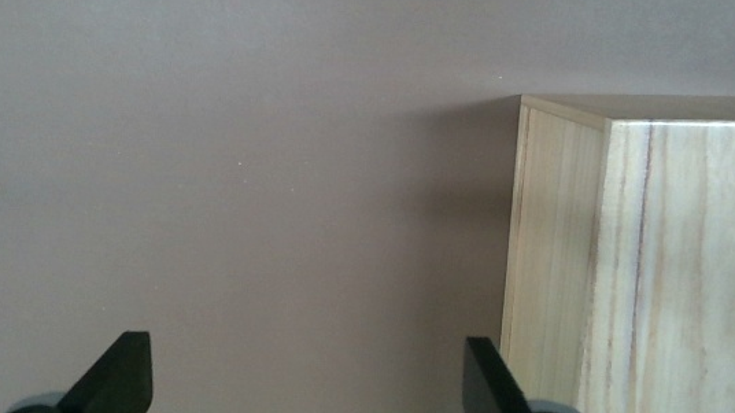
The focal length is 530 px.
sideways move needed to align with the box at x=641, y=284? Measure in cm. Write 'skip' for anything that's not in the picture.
Right: 23.1 cm

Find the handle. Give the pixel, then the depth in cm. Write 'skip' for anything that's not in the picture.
skip

